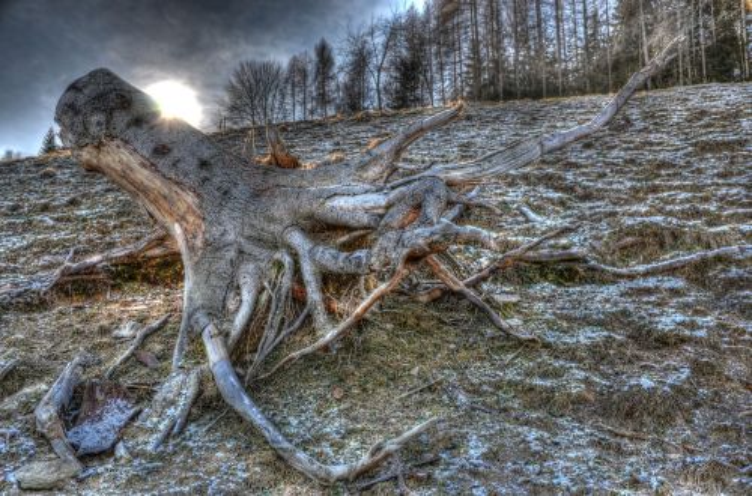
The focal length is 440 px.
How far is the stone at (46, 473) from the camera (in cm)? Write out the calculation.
Endpoints: (14, 478), (77, 471)
Physical size ≈ 35.9 cm
Apparent size = √((77 - 14)² + (478 - 471)²) = 63 px
Distance = focal length × physical size / apparent size = 440 × 35.9 / 63 = 250.7 cm
